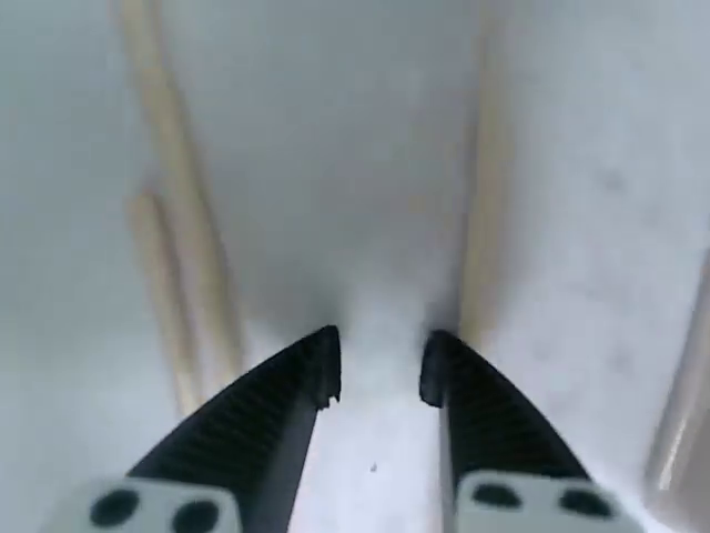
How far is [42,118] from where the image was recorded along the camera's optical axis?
0.13 m

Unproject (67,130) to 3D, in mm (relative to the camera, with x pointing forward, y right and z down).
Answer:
(130, -72, -33)

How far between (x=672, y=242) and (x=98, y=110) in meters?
0.16

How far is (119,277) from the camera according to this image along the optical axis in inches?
5.60

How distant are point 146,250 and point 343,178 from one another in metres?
0.06

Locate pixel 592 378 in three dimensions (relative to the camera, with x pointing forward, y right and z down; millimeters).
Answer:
(158, 76, 37)

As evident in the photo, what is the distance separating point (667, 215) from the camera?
0.14 meters

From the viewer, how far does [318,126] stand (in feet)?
0.43

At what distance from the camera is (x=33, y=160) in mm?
131

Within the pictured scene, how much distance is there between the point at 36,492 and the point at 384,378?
119 mm

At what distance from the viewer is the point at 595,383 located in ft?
0.52

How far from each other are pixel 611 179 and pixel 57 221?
0.498 ft

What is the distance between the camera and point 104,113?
12.9cm

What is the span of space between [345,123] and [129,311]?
8.1 cm

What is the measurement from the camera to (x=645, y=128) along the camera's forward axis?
136mm

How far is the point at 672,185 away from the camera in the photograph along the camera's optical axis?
5.55 inches

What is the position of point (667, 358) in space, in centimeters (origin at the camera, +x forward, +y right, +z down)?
(15.7, 9.9, 3.1)

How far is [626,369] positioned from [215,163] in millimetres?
137
